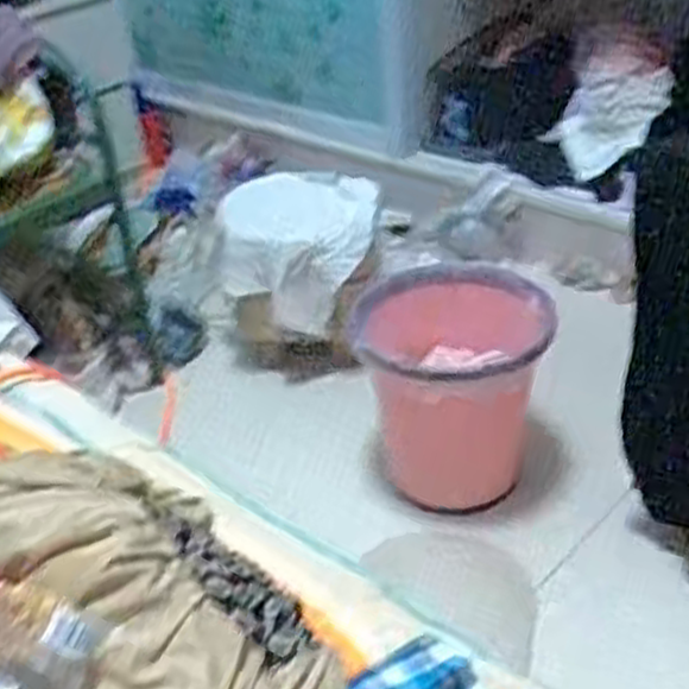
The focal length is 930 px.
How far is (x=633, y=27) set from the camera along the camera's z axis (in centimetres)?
160.3

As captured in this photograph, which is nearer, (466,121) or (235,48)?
(466,121)

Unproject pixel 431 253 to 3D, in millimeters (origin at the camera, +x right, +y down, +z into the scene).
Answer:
(169, -176, 1813)

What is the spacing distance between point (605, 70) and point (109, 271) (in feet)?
3.098

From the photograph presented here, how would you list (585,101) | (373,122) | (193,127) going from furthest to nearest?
(193,127)
(373,122)
(585,101)

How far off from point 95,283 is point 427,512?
68.8cm

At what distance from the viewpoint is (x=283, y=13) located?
6.487 feet

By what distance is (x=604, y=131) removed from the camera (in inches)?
70.16

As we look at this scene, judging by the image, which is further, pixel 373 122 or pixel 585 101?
pixel 373 122

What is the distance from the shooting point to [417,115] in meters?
1.901

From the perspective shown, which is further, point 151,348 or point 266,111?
point 266,111

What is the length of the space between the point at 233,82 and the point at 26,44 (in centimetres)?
82.2

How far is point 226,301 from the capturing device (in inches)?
61.81

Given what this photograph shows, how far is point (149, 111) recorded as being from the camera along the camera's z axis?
2223 mm

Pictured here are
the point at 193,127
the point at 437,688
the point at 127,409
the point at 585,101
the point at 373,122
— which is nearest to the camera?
the point at 437,688

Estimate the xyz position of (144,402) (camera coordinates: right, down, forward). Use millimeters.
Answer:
(-344, 99, 1581)

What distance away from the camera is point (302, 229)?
1.458 m

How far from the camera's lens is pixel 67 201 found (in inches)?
57.63

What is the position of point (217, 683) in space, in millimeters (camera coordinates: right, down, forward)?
(-75, 200, 541)

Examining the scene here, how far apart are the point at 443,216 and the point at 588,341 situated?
14.19 inches

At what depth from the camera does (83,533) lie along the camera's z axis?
0.600m

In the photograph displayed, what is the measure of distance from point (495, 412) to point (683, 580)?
1.040 feet

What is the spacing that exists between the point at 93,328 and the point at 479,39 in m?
0.897
